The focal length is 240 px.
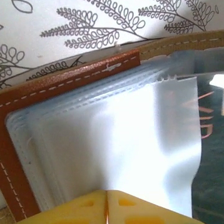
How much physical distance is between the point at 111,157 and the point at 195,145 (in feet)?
0.112

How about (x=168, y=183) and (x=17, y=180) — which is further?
(x=168, y=183)

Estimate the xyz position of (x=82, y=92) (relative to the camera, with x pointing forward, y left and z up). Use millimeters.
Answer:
(75, 9, 6)

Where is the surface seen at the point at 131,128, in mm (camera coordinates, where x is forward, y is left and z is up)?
(86, -7, -6)

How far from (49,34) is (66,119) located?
0.025 metres

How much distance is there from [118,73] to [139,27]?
0.71 inches

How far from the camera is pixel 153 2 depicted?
83mm

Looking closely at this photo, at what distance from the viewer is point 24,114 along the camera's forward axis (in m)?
0.069

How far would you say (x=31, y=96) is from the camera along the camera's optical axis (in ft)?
0.230

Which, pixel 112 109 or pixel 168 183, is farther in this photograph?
pixel 168 183

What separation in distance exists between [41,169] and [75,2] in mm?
52

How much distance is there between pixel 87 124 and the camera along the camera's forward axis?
77mm

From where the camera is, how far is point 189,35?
0.093 metres

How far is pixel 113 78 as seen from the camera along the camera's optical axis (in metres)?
0.079

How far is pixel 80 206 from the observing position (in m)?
0.076

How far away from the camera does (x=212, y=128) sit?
0.306ft

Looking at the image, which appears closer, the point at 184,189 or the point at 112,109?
the point at 112,109

